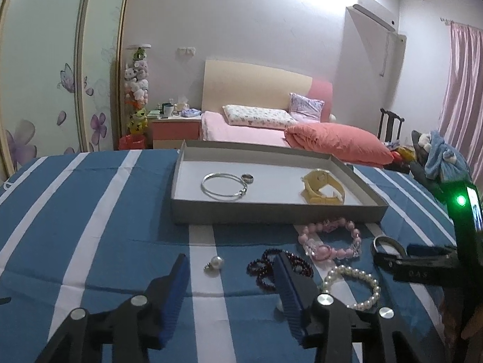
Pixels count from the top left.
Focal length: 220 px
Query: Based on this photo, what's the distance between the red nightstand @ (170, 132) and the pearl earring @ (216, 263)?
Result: About 1.897 m
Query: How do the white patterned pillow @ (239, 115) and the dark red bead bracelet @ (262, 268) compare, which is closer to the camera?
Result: The dark red bead bracelet
